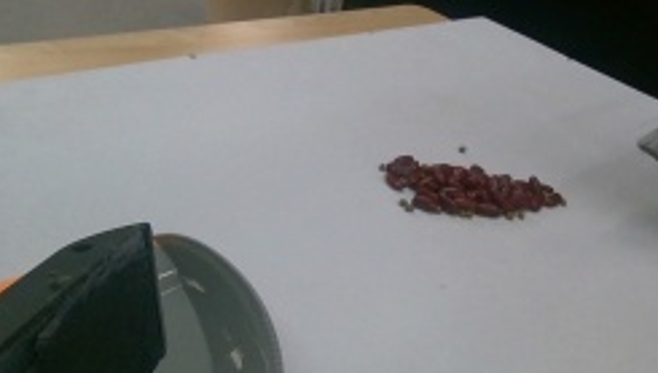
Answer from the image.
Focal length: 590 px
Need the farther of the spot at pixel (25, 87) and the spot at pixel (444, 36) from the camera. spot at pixel (444, 36)
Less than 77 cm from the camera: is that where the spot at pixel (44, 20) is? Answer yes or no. No
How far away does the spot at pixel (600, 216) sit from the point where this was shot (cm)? 37.1
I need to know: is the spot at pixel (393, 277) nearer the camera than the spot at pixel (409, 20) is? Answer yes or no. Yes
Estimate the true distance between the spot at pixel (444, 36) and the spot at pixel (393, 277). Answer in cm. 40.9
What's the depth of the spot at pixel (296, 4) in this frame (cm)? 188.8
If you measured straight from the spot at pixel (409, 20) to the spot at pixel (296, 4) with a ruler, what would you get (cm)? 123.6
